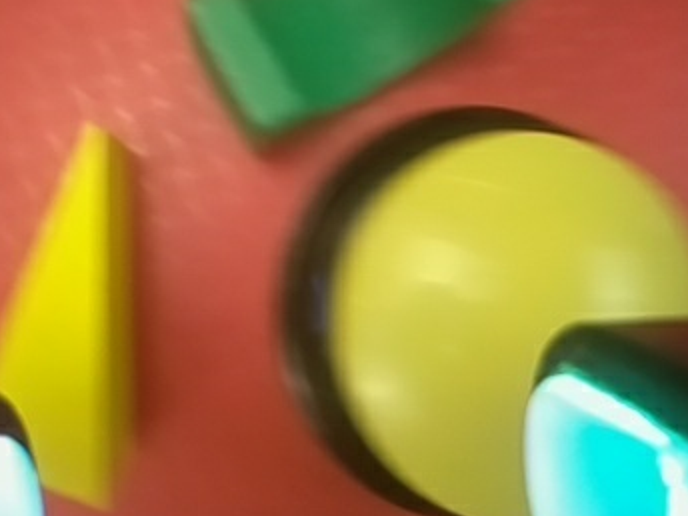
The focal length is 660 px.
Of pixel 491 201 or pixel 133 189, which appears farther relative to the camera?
pixel 133 189

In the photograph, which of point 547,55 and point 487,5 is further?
point 547,55

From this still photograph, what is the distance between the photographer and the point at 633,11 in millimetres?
160

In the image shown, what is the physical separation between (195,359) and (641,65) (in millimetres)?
127

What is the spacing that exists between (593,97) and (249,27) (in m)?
0.088

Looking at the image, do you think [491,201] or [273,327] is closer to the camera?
[491,201]

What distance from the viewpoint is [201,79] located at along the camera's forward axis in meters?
0.144

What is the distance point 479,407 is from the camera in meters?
0.118

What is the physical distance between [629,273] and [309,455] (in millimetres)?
76

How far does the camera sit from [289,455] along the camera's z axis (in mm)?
147

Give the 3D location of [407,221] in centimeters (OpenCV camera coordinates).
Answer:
(1.1, -0.6, 11.7)

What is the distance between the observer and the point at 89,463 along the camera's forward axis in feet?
0.366

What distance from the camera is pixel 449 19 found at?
13.0cm

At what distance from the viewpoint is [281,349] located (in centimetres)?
14.6

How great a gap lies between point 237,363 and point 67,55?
0.257 ft

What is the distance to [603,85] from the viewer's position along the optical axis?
0.520ft

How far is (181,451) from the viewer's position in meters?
0.144

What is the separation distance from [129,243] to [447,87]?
8.0 cm

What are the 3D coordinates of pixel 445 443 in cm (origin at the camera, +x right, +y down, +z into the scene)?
(1.7, 3.2, 11.8)

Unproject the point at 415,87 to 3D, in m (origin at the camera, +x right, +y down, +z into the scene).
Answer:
(0.017, -0.039, 0.151)
